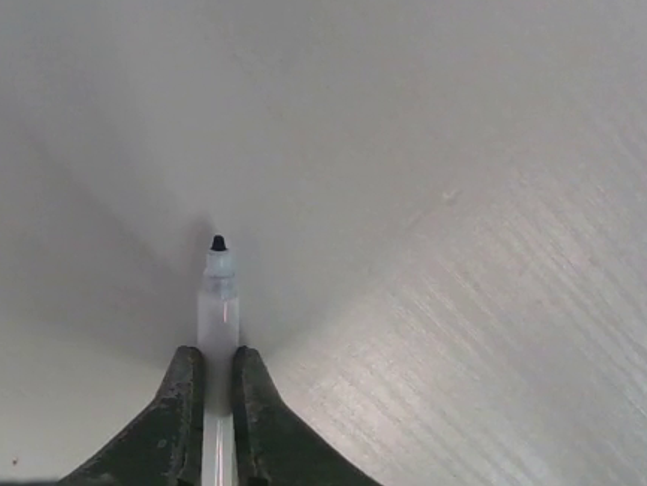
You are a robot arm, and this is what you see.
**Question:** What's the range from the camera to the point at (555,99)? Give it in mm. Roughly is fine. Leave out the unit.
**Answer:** 140

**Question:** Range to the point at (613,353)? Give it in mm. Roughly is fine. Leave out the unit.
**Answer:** 158

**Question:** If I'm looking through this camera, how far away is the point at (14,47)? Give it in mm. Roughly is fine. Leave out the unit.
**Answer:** 125

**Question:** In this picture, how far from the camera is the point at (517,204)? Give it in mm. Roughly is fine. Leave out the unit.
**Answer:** 146

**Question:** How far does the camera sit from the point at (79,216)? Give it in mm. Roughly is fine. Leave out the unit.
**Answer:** 136

